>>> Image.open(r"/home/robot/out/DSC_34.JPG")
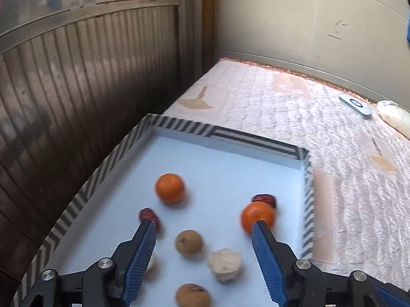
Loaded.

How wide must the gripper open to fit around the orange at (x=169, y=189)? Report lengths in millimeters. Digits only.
31
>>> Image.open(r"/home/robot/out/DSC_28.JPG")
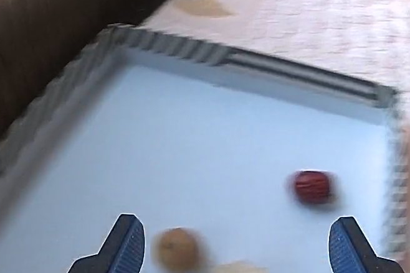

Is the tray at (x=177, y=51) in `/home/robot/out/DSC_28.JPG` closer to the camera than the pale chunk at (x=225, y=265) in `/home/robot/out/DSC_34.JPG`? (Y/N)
N.
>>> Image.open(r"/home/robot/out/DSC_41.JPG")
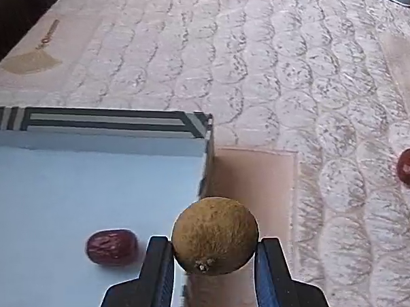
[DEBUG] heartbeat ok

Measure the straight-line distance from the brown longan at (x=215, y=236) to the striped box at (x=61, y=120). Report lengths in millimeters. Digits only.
185
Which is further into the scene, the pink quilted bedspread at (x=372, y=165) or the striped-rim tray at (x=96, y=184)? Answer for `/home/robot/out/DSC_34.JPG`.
pink quilted bedspread
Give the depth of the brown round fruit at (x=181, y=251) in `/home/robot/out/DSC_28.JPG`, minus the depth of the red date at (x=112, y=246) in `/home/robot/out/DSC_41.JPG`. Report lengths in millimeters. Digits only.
-28
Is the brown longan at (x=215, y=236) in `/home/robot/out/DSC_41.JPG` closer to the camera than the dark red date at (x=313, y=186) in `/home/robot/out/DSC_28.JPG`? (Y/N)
Y.
